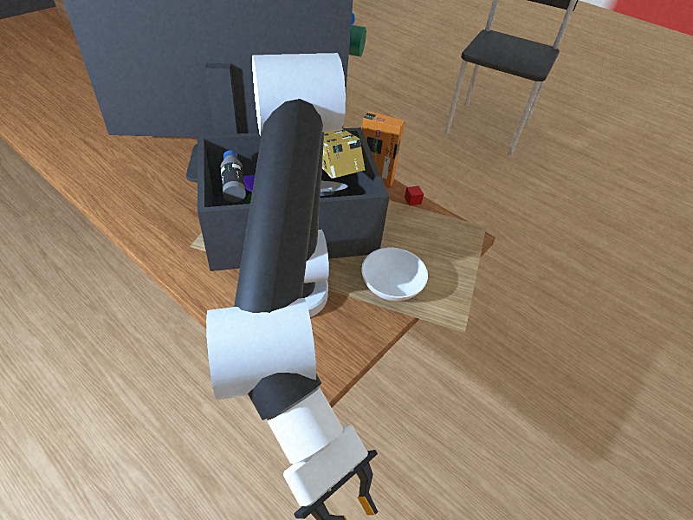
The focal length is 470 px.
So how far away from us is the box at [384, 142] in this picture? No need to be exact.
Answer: Looks like 1.17 m.
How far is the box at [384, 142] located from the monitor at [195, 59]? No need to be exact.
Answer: About 0.47 m.
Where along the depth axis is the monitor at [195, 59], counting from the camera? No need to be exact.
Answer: Approximately 1.07 m.
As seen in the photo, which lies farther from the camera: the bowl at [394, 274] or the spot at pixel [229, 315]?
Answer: It would be the bowl at [394, 274].
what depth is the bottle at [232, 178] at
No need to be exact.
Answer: Close to 0.98 m.
